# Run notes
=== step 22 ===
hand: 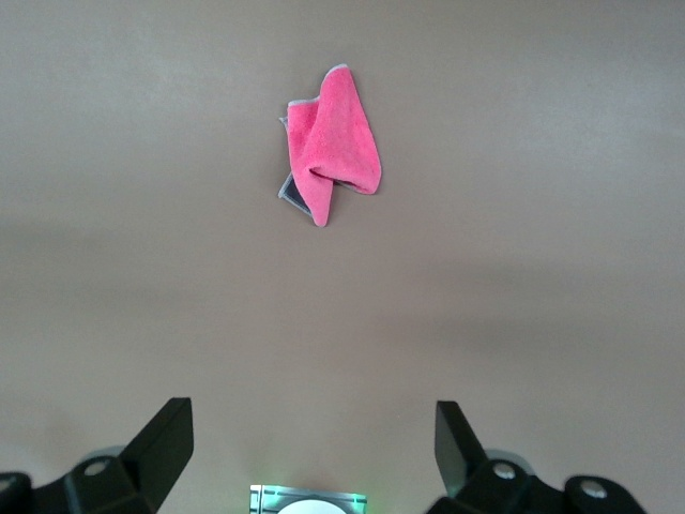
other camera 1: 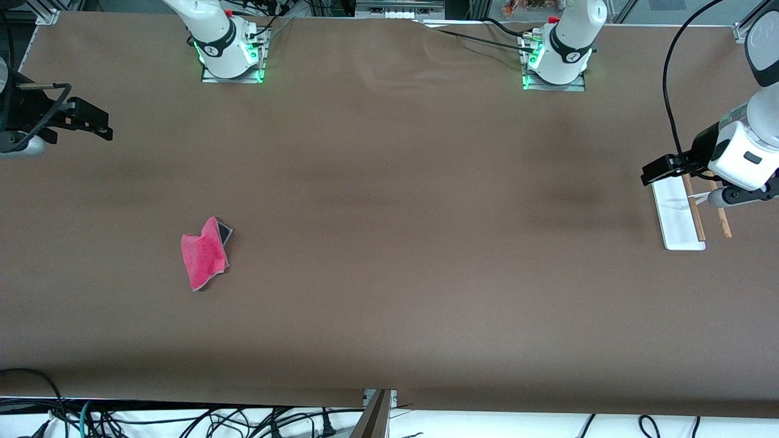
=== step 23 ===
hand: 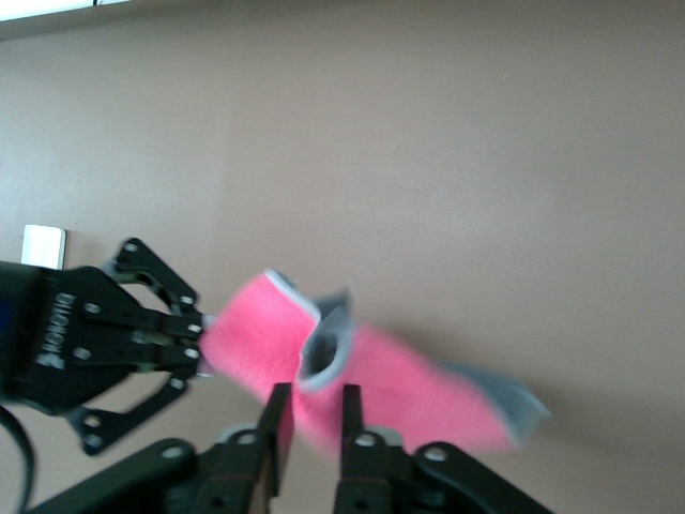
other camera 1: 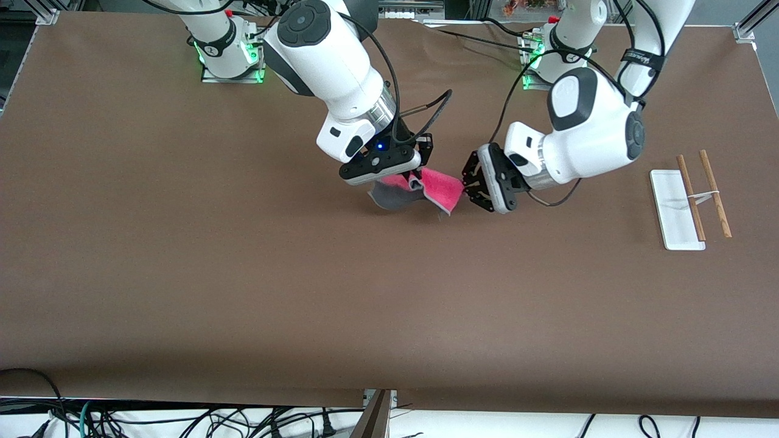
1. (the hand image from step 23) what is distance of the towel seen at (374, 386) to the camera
around 20.3 cm
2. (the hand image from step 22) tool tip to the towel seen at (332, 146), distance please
around 39.5 cm
